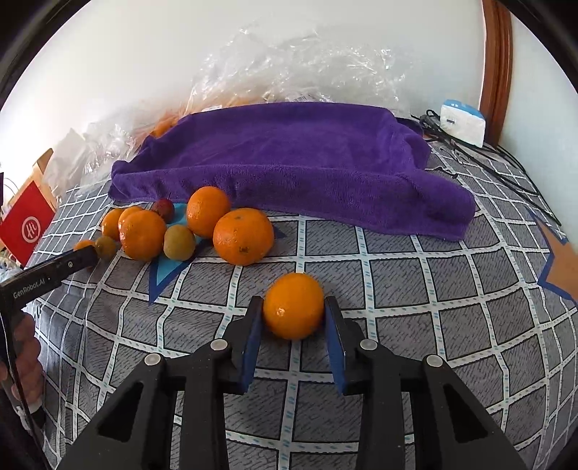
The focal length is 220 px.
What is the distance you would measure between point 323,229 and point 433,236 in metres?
0.09

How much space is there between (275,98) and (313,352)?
1.224 feet

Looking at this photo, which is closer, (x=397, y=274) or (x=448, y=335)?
(x=448, y=335)

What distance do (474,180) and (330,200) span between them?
7.77 inches

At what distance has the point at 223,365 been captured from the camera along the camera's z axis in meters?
0.07

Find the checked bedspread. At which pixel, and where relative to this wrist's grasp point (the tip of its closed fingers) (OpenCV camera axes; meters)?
(415,289), offset (0.076, -0.009, -0.006)

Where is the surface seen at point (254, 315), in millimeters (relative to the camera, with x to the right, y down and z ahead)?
(-18, 31, 98)

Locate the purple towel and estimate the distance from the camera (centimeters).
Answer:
[289, 159], 22.7 centimeters

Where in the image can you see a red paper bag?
(26, 225)

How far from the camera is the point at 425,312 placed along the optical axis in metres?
0.11

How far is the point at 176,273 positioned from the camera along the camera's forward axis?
5.88 inches

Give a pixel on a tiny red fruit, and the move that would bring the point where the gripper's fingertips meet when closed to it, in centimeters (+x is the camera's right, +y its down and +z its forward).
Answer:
[163,209], offset (-12.1, -7.1, 5.0)

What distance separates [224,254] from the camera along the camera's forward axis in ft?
0.45

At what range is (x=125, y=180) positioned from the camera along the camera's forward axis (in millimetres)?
199

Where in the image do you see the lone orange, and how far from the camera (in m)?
(293, 306), 0.099 m

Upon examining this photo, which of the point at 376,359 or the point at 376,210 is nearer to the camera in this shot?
the point at 376,359

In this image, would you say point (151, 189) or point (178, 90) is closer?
point (151, 189)

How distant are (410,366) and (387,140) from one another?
232 millimetres

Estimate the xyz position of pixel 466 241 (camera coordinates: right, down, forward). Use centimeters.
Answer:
(13.8, -0.4, 13.9)

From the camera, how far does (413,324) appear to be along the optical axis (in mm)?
110

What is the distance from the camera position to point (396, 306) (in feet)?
0.39

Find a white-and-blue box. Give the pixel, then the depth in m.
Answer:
[462,120], 0.254 m

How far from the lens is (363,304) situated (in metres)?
0.12
